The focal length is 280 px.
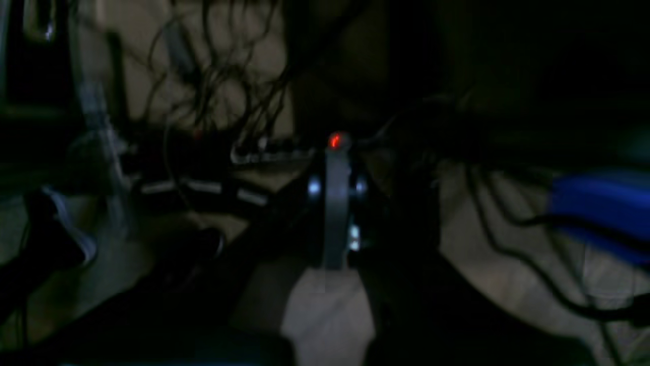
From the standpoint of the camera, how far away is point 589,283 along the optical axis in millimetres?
281

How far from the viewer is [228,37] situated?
245 millimetres

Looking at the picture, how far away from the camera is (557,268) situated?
280 millimetres

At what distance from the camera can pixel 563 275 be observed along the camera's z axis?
281 mm

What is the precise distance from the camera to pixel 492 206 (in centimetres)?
27.1

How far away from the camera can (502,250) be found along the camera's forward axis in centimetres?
28.1
